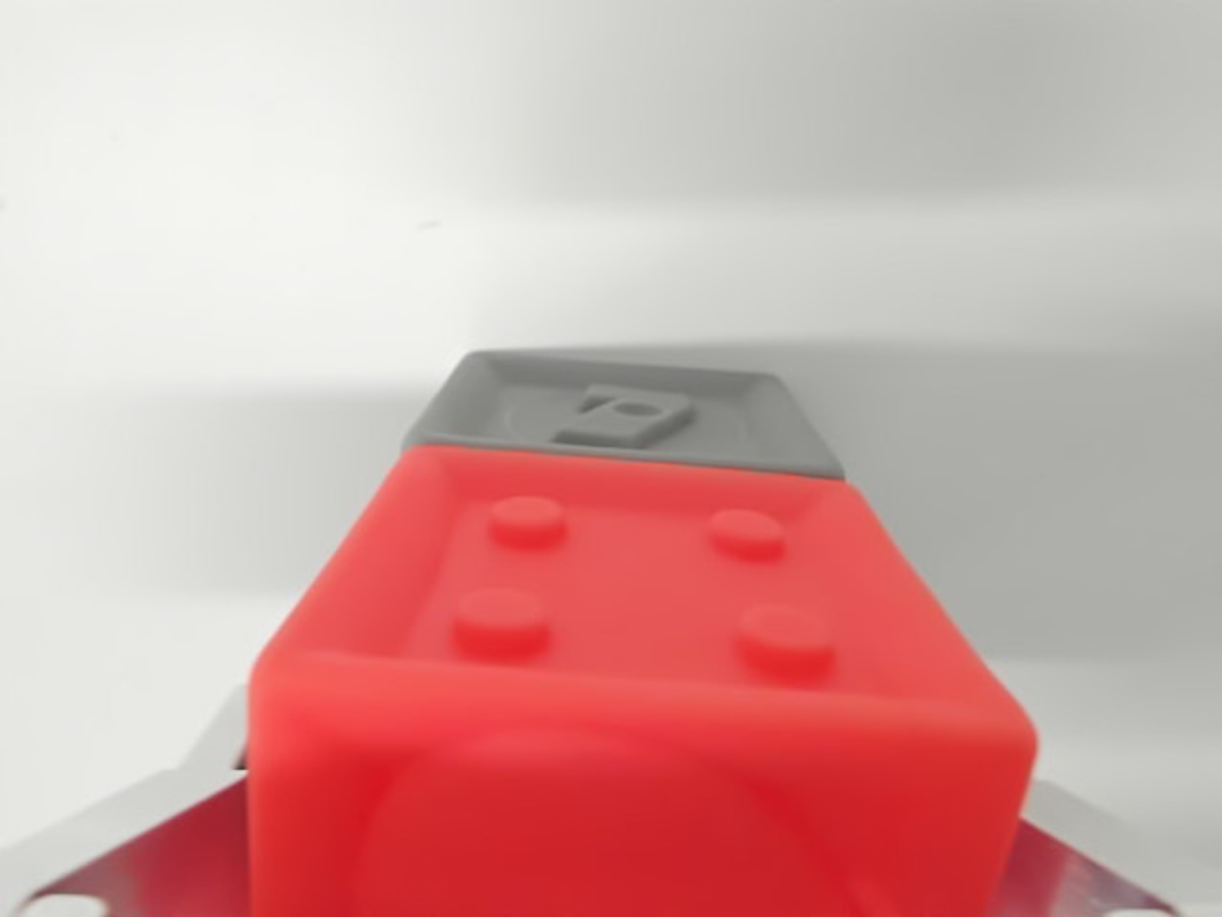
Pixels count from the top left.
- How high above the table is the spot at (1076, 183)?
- 0 millimeters
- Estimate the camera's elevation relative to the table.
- 164 millimeters
